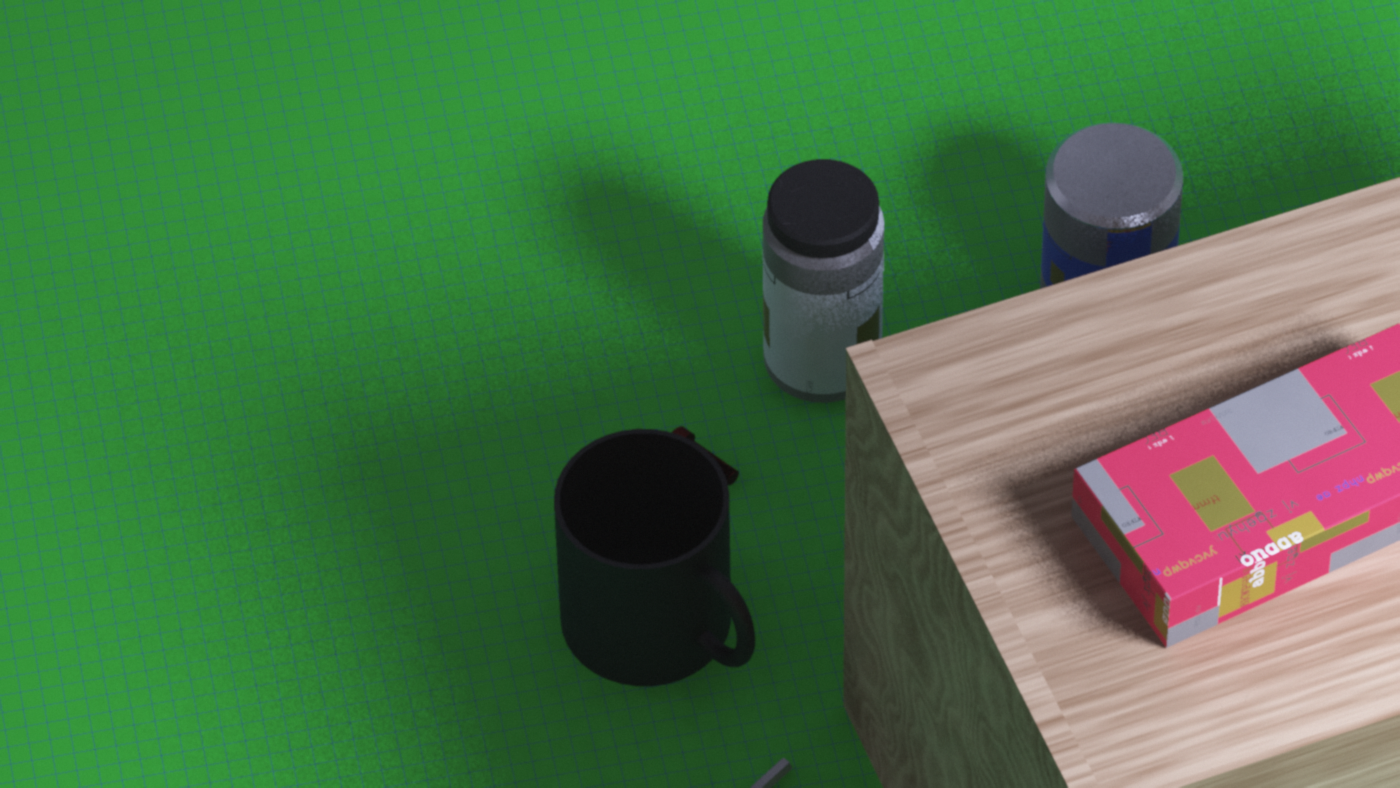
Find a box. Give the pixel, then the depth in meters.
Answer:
(1252, 491), 2.876 meters

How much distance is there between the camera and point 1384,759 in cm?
287.1

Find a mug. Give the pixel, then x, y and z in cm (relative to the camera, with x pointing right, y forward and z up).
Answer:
[647, 560], at (-2.8, 327.5, -8.9)

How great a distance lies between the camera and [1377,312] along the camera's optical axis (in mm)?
2990

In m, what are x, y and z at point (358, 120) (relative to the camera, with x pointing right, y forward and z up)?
(-0.193, 3.471, 0.155)

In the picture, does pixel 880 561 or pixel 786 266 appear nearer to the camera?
pixel 880 561

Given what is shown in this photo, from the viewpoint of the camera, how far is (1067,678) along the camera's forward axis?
2.86 m

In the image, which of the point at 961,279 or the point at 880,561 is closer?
the point at 880,561

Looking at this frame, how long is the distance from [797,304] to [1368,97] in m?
0.40

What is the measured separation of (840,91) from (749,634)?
0.43 metres

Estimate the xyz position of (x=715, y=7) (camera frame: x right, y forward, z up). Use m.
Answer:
(0.009, 3.519, 0.222)

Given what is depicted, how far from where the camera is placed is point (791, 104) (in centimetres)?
347.4

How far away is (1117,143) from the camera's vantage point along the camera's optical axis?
10.857ft

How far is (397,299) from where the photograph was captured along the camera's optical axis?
3391 mm

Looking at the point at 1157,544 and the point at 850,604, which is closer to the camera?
the point at 1157,544

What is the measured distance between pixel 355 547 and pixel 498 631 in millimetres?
96

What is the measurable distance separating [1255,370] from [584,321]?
529mm

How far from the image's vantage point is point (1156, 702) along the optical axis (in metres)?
2.85

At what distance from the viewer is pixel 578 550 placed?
10.355 ft
